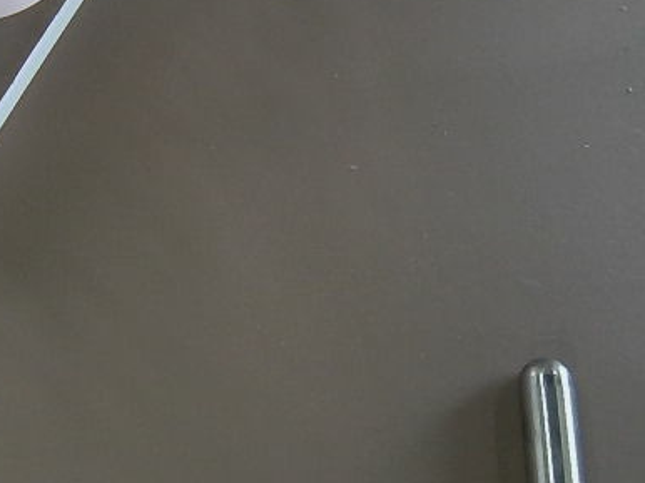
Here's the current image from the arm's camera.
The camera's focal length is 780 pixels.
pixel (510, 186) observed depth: 404mm
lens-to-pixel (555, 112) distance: 415mm
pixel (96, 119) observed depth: 380mm
